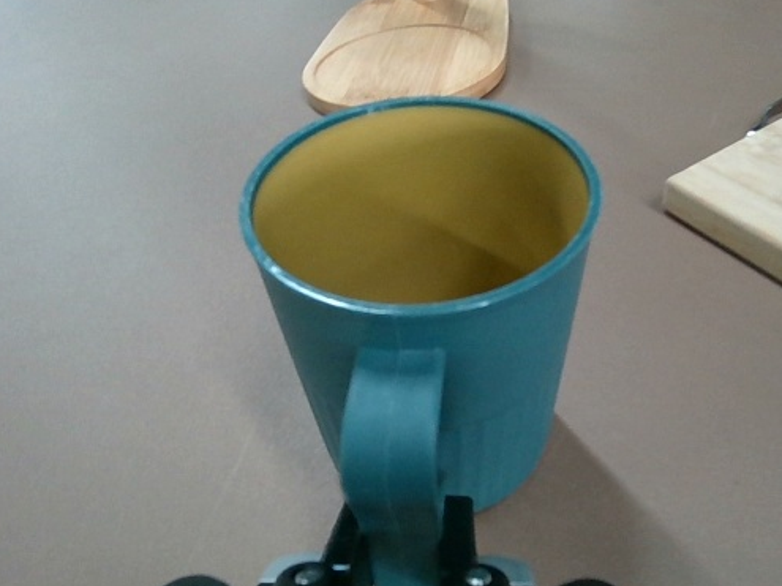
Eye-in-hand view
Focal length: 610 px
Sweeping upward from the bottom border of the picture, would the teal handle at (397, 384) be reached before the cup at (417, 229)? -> Yes
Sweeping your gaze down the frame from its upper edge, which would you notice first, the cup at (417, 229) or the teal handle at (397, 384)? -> The cup
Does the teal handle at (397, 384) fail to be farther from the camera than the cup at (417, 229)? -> Yes
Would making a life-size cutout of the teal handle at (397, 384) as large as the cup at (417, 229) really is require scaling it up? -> Yes
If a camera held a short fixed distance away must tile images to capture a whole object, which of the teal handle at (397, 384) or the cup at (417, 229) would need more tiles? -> The cup
